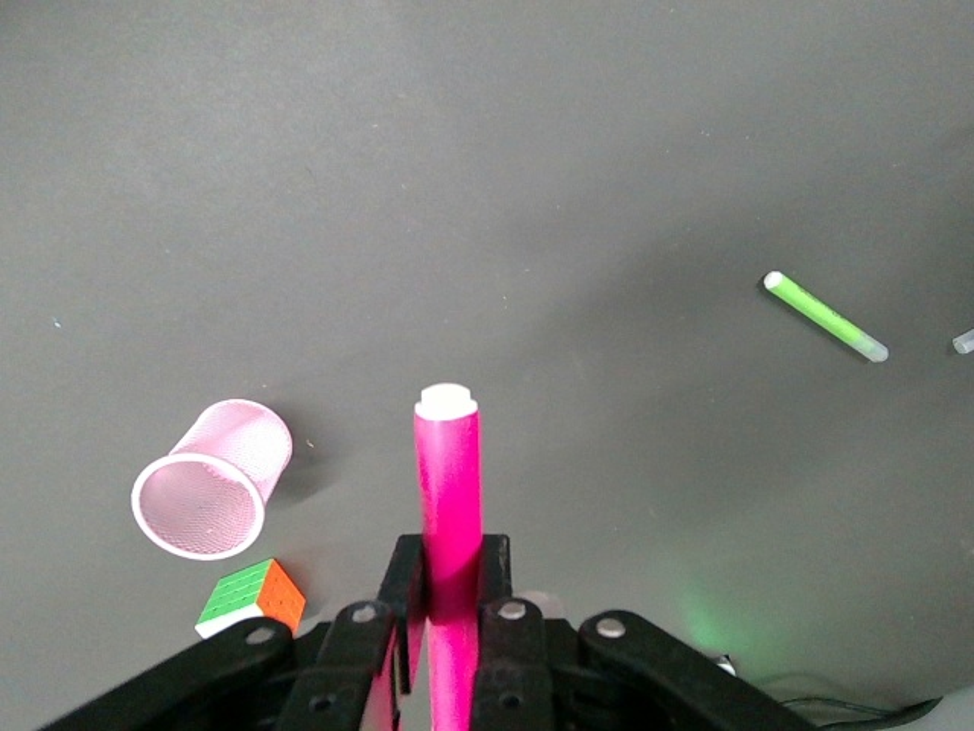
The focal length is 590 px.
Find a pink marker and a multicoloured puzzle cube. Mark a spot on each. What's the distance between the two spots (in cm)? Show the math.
Pink marker: pixel (448, 419), depth ≈ 13.3 cm
Multicoloured puzzle cube: pixel (259, 590), depth ≈ 51.6 cm
Difference across the image ≈ 26.6 cm
Depth difference = 51.6 - 13.3 = 38.3 cm
Distance = √(difference across the image² + depth difference²) = √(26.6² + 38.3²) = 46.6 cm
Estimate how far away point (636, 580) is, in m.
0.585
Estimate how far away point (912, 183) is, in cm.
44.8
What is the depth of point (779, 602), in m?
0.607
